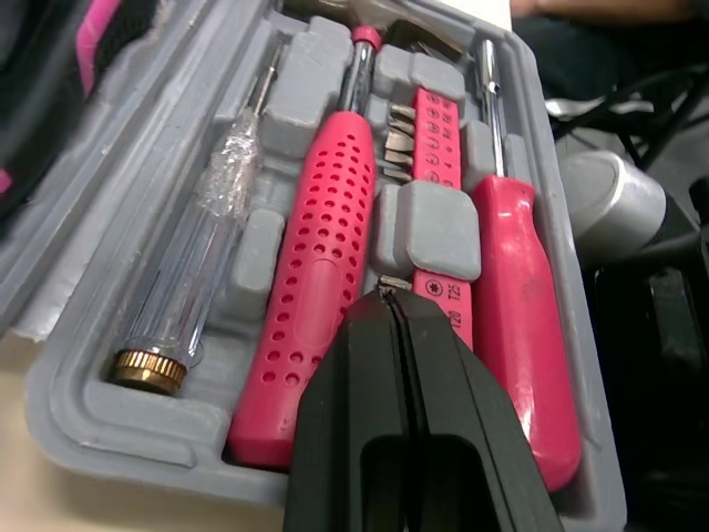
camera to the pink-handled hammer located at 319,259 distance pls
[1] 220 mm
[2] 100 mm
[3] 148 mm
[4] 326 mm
[2] 100 mm

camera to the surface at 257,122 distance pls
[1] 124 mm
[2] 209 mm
[1] 124 mm

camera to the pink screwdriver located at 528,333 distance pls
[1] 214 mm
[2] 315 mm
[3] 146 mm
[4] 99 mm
[4] 99 mm

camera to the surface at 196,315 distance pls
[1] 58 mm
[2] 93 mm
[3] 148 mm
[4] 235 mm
[2] 93 mm

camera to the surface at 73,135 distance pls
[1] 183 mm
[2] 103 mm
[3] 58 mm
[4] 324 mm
[2] 103 mm

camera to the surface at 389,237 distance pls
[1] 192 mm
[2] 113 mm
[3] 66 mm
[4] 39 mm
[2] 113 mm

